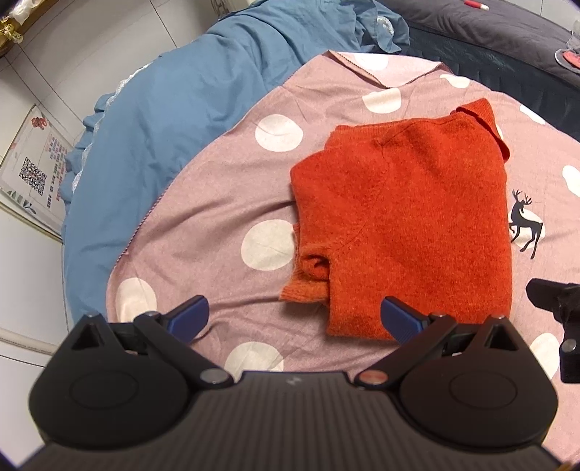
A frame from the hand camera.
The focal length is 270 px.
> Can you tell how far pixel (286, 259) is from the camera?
30.9 cm.
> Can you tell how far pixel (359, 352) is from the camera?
24.7 cm.
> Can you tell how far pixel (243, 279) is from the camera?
30.5 cm.
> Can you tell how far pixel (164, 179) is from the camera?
31.3 cm.
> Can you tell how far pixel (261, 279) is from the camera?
30.3 cm.
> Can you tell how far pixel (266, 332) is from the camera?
27.3 cm.
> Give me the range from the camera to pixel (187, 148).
32.2 cm.
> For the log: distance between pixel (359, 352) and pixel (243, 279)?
15.2 cm.
